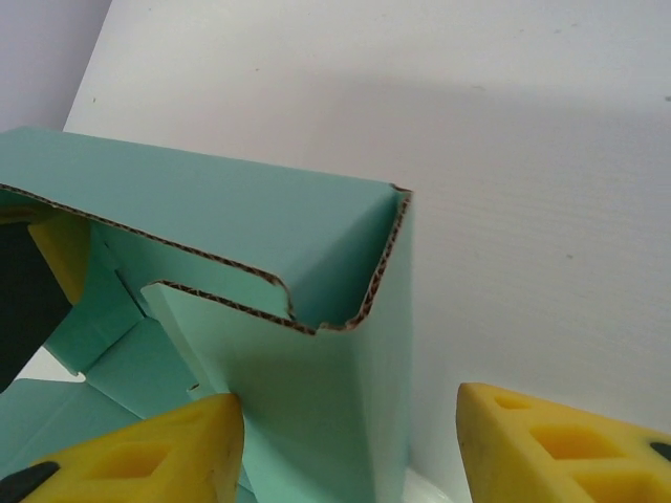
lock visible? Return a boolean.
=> false
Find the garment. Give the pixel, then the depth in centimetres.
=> garment not found
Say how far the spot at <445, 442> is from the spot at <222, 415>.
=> approx. 8 cm
